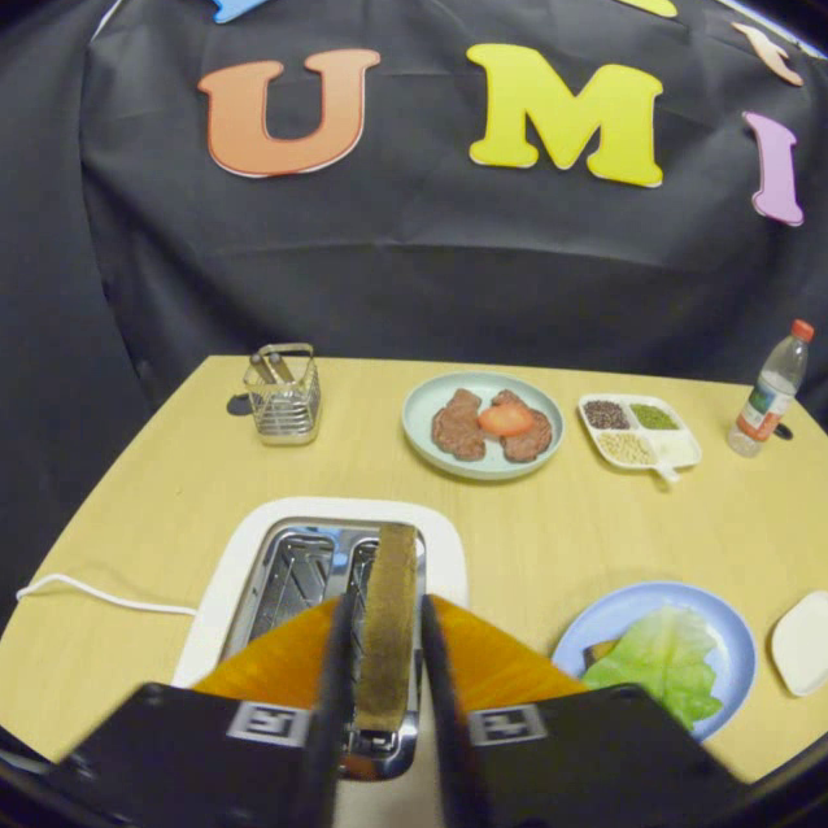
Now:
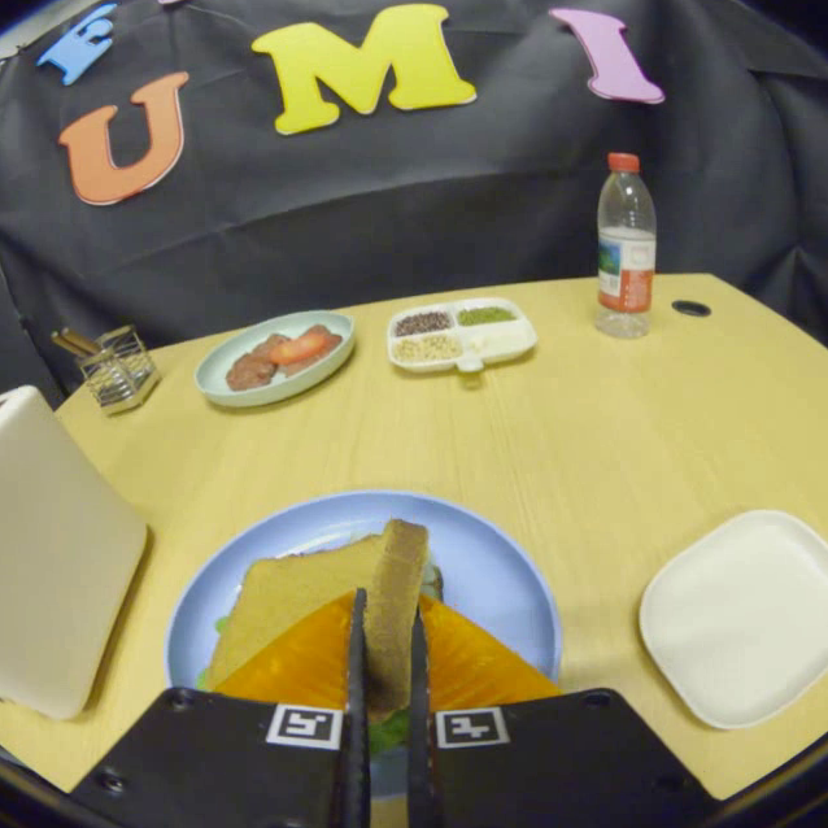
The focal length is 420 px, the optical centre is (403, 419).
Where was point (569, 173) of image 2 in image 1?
[709, 278]
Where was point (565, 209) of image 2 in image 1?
[692, 311]
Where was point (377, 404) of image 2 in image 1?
[596, 496]
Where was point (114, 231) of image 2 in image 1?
[250, 210]
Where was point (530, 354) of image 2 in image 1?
[695, 465]
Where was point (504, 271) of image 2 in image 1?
[630, 357]
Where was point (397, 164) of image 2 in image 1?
[574, 230]
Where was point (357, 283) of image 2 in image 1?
[505, 335]
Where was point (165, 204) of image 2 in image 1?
[321, 196]
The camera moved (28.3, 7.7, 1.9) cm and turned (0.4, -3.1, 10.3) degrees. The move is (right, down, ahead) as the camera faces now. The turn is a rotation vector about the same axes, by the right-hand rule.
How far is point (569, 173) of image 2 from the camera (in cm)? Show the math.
Same point in image 1: (709, 278)
Lens distortion: too large to triangulate
Depth ~ 59.1 cm
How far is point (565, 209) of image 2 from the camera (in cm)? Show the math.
Same point in image 1: (692, 311)
Lens distortion: too large to triangulate
Depth ~ 63.9 cm
